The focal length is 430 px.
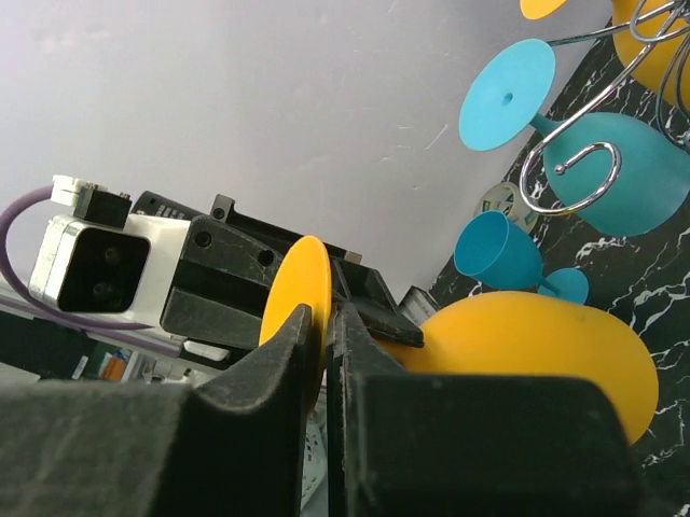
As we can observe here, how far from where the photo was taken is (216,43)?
0.614m

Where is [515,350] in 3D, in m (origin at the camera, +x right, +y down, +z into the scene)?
(0.065, 0.034, 0.162)

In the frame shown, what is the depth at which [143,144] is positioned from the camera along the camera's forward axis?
0.647 meters

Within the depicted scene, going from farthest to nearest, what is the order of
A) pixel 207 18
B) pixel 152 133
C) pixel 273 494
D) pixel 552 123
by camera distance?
pixel 152 133, pixel 207 18, pixel 552 123, pixel 273 494

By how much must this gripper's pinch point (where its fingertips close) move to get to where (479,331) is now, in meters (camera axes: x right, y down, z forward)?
(0.061, 0.010, 0.019)

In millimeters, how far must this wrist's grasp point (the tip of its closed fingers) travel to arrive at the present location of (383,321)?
32

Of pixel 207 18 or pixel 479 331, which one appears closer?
pixel 479 331

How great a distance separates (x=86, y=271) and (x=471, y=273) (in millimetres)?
416

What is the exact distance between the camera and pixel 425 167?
0.767 metres

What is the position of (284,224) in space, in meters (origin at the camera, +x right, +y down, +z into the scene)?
(-0.109, -0.067, 0.751)

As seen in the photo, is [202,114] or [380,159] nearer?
[202,114]

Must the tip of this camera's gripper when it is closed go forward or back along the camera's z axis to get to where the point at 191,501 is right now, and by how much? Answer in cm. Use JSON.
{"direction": "back", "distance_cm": 11.1}

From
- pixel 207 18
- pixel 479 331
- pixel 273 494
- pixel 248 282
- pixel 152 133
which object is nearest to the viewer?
pixel 273 494

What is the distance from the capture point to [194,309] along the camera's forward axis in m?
0.202

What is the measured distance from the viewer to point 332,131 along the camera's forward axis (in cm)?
70.5

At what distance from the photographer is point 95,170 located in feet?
2.119

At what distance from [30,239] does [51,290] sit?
23.72 inches

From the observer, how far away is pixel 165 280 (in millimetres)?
206

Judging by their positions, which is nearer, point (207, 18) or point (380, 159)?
point (207, 18)

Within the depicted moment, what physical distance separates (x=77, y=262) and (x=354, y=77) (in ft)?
1.927

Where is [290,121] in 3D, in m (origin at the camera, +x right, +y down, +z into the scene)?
(-0.089, -0.228, 0.682)

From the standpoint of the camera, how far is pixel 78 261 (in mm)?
189

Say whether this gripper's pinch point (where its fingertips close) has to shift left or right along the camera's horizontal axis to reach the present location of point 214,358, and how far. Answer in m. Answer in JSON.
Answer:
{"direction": "left", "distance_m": 0.060}

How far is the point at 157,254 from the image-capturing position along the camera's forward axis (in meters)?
0.208

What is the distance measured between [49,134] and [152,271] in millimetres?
560

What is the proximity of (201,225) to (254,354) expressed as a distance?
0.123m

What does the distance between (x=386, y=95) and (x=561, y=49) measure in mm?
325
